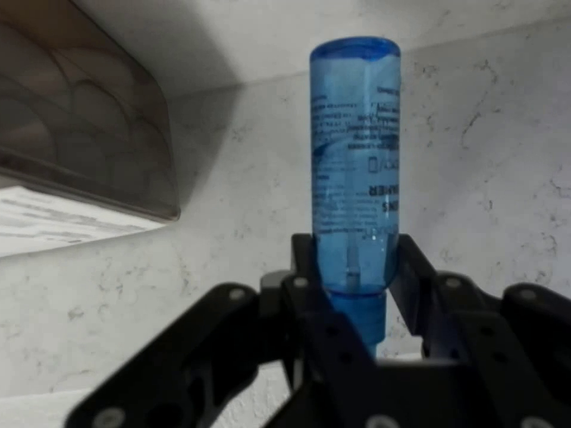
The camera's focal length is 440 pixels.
How far off is point (5, 151) from whoever took this picture? In cm, please. -> About 11.3 cm.
Is the blue bottle at (354, 166) set back farther from the camera than point (299, 204)? -> Nope.
I'd like the distance from the camera to point (403, 25). In cm, please. -> Approximately 21.2 cm.
The blue bottle at (354, 166) to point (383, 219), how far? In cm, please. -> That's roughly 2.1 cm.
what is distance of point (13, 109) to the camera
In cm, please. -> Close to 11.9 cm.
Point (11, 344): less than 49 cm from camera? -> Yep.
Work out how far point (299, 204) is from point (255, 134). In cm, please. -> roughly 4.7 cm
